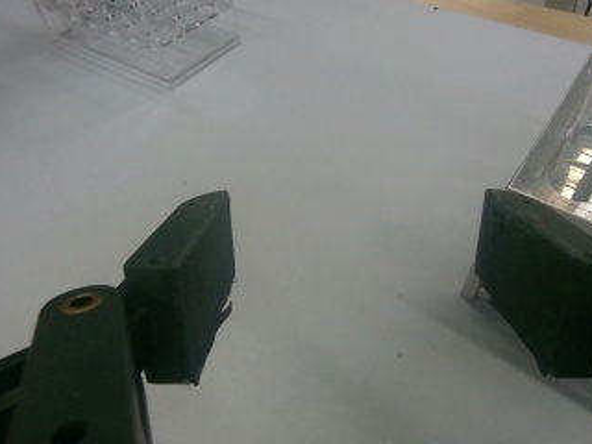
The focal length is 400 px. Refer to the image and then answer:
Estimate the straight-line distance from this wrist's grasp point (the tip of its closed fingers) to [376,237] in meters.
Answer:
0.099

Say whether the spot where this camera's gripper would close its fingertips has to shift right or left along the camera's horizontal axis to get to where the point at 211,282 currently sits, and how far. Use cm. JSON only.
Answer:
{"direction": "left", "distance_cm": 3.5}

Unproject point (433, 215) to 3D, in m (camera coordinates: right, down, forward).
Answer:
(0.075, -0.003, 0.212)

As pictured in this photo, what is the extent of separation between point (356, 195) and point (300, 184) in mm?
33

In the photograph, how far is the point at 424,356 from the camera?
0.546 feet

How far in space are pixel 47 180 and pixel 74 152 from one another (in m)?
0.026

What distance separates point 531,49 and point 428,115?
124mm

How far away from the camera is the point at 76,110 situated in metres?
0.303

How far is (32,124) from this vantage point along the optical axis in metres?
0.296

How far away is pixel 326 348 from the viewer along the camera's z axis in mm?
173

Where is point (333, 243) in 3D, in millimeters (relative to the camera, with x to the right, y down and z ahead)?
(20, 11, 207)

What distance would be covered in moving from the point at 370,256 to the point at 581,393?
10.4 cm

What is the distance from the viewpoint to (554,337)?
2.83 inches

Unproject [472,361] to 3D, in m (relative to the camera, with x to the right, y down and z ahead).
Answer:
(0.074, 0.059, 0.163)

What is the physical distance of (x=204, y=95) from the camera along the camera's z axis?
303 millimetres

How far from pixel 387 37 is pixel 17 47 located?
0.325 metres

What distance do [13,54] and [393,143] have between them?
1.107 ft

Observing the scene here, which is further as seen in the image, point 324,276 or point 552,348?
point 324,276

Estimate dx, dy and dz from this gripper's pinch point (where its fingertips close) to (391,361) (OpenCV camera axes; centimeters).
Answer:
(2.3, 5.2, 5.5)

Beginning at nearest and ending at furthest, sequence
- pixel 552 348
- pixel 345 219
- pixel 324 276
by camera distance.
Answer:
1. pixel 552 348
2. pixel 324 276
3. pixel 345 219

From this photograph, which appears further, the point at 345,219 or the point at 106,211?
the point at 106,211

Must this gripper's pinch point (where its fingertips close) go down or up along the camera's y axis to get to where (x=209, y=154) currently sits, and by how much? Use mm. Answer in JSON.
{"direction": "up", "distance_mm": 49}

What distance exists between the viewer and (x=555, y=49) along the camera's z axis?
30.1 centimetres

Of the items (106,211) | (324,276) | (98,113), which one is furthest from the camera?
(98,113)

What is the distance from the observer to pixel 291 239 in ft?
0.695

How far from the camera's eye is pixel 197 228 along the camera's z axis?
0.083 meters

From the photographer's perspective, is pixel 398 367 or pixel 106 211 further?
pixel 106 211
